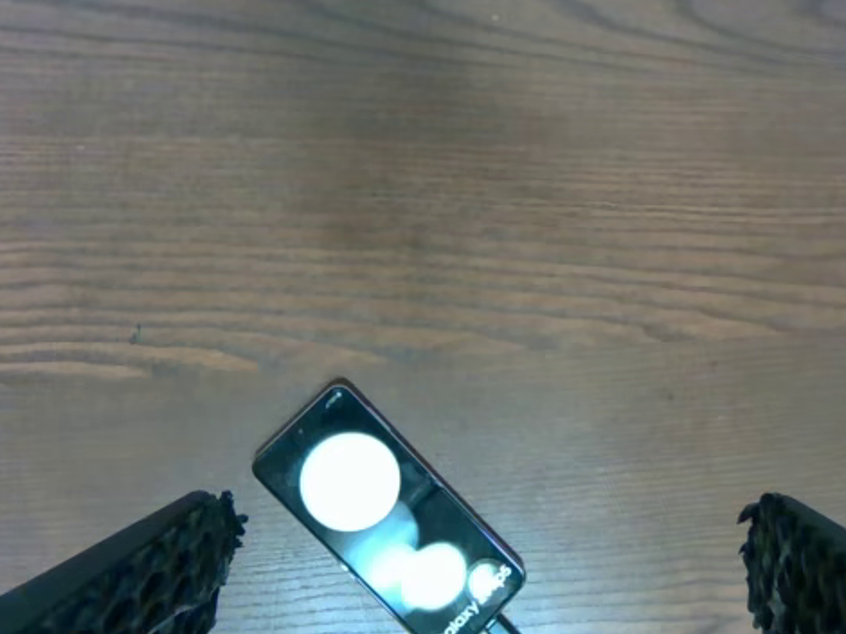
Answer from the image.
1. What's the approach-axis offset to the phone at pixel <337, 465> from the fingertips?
About 7.6 in.
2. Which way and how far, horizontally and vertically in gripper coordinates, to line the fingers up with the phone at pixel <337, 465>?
Aligning the claw with the phone at pixel <337, 465> in the gripper's frame takes 3.5 in left and 5.9 in down.
